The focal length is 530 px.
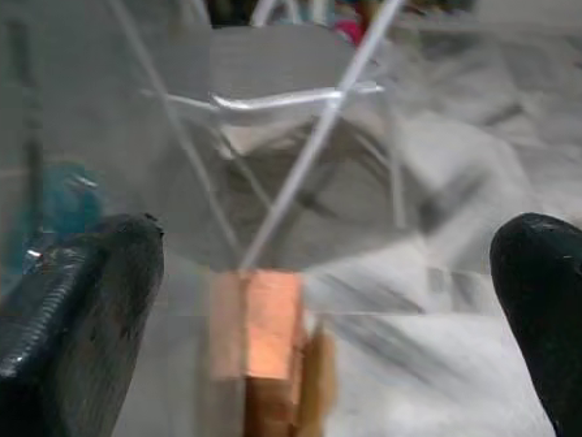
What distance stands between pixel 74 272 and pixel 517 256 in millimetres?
72

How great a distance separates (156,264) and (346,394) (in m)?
0.866

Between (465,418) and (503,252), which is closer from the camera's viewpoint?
(503,252)

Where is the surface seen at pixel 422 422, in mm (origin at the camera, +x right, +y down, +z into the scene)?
(216, 334, 872)

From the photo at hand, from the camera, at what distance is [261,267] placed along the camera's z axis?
112.4 cm

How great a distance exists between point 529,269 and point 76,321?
7.0 cm

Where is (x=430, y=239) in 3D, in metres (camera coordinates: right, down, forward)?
(0.313, 0.048, 1.188)

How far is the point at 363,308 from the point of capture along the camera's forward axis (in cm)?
104.2

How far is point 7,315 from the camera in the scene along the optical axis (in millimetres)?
64

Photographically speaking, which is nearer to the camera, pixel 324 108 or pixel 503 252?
pixel 503 252

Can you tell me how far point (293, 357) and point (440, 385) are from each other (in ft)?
1.003

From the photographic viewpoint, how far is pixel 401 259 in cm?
114.2

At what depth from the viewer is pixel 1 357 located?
2.32 inches

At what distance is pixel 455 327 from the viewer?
100.5 cm

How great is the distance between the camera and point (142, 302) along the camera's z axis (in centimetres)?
9.4

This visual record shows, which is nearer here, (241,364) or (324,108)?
(241,364)

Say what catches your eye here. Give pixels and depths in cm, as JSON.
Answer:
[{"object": "blocks", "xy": [261, 370], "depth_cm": 73.5}]

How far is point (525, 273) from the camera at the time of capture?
89mm
